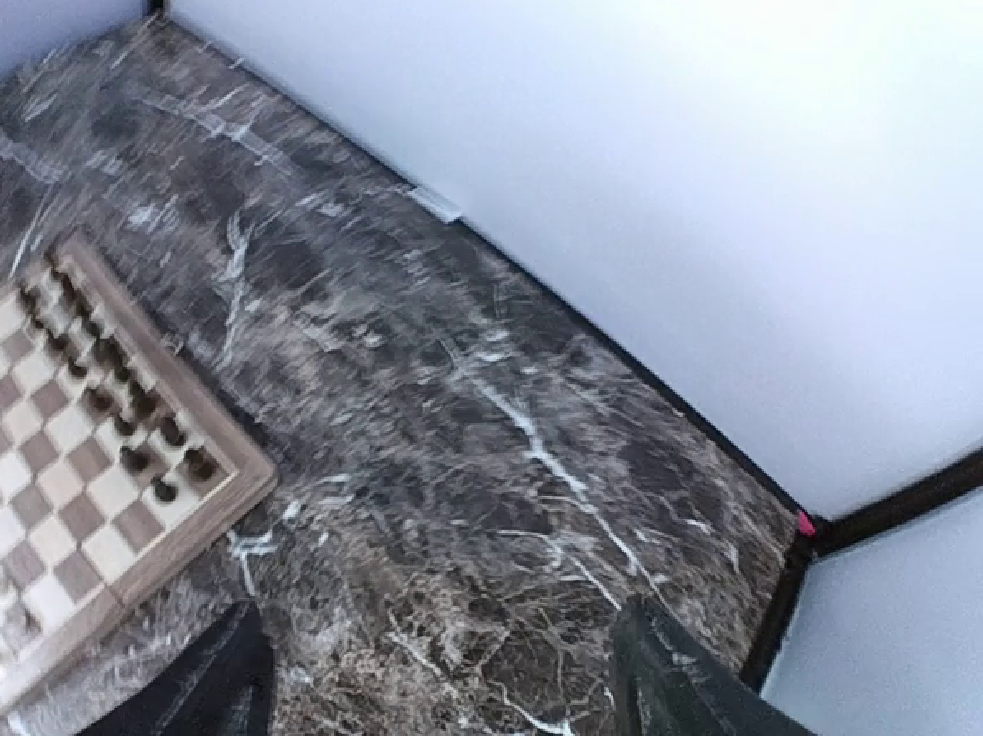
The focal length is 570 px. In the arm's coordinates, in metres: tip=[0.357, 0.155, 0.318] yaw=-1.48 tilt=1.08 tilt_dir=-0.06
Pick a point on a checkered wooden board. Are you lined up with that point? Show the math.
Checkered wooden board: at (88, 468)
Going straight down, the gripper lands at: (318, 668)
Error right in the image ≈ -0.179 m
Error up in the image ≈ 0.110 m
Image right, in the arm's axes = (cos(yaw), sin(yaw)) = (cos(-1.48), sin(-1.48)) = (0.091, -0.996)
Image up, in the arm's axes = (-sin(yaw), cos(yaw)) = (0.996, 0.091)
Move = error right * image right + error up * image up = -0.179 * (0.091, -0.996) + 0.110 * (0.996, 0.091) = (0.093, 0.188) m
New position = tip + move = (0.357, 0.155) + (0.093, 0.188) = (0.450, 0.343) m
Length of the move = sqrt(0.093^2 + 0.188^2) = 0.210 m
Lined up (within 0.02 m)? 0.210 >= 0.02, so no
